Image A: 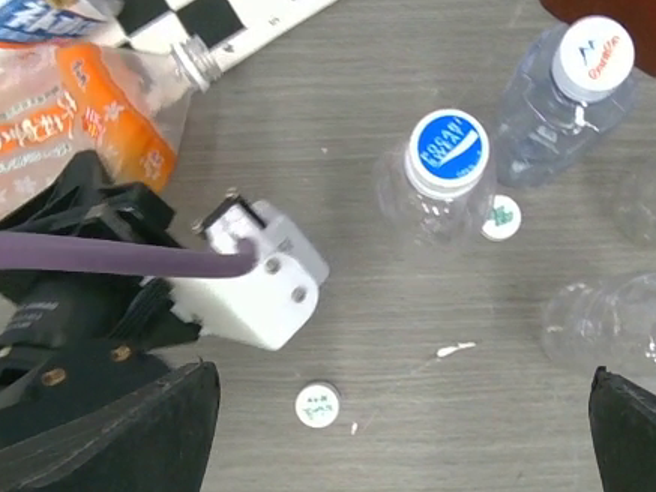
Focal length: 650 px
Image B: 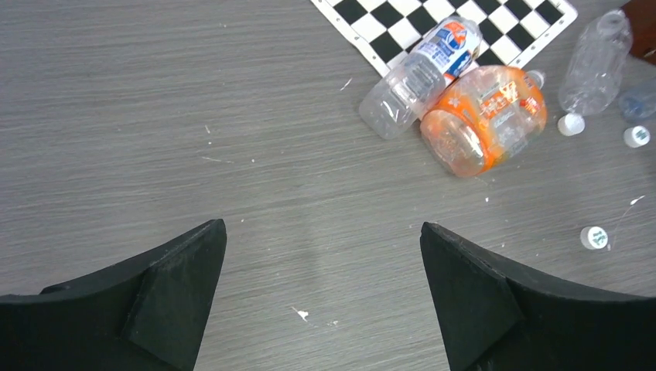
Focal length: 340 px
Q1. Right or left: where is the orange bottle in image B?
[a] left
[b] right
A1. b

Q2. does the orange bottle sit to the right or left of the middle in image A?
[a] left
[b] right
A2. a

